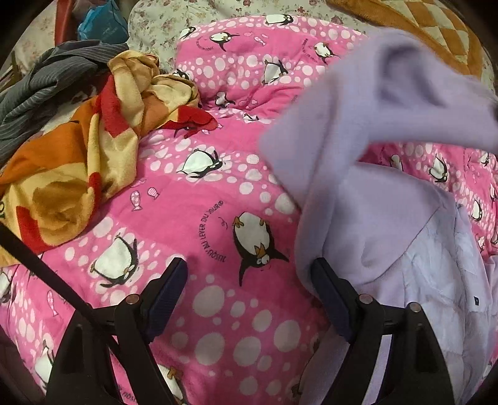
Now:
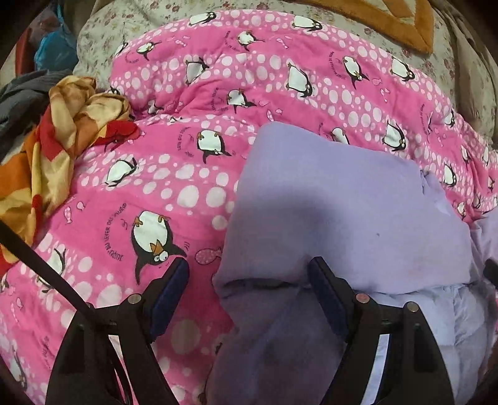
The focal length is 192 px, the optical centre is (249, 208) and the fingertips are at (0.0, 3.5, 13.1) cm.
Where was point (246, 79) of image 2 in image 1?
[324, 92]
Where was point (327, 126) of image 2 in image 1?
[388, 151]
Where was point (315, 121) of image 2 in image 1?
[379, 145]
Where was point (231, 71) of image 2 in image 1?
[311, 82]
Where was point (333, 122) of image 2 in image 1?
[393, 148]
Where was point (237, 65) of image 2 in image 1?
[317, 77]
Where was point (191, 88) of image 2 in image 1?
[268, 88]
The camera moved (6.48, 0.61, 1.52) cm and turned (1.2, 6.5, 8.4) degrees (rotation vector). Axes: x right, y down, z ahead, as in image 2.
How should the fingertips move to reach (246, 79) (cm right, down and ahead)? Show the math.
Same point in image 1: (324, 92)
Lens distortion: too large to triangulate
Estimated depth ≈ 24.0 cm
Right of the camera ≈ -0.4 cm
Down from the camera ≈ -19.4 cm
From the fingertips = (right, down, depth) - fingertips = (-0.4, -19.4, 24.0) - (0.0, 3.5, 13.1) = (-0.4, -22.9, 10.9) cm
Between the fingers? no
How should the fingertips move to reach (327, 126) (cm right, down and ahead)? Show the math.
Same point in image 1: (388, 151)
Lens distortion: too large to triangulate
Estimated depth ≈ 25.1 cm
Right of the camera ≈ 11.8 cm
Down from the camera ≈ -12.3 cm
From the fingertips = (right, down, depth) - fingertips = (11.8, -12.3, 25.1) - (0.0, 3.5, 13.1) = (11.8, -15.8, 12.0) cm
Between the fingers? no
